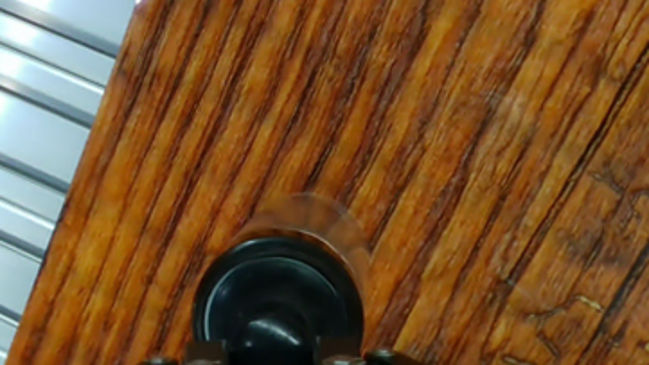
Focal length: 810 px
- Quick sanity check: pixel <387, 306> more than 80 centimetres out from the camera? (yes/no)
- No.
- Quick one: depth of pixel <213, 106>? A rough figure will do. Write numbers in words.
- Forty-one centimetres.
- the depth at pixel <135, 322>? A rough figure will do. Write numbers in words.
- Forty-three centimetres.
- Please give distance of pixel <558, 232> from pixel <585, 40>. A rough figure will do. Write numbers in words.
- Nine centimetres.
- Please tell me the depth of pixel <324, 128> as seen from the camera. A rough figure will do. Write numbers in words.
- Forty centimetres.
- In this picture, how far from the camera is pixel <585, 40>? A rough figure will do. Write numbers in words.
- Thirty-eight centimetres.
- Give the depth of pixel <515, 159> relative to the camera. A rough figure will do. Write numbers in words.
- Thirty-nine centimetres.
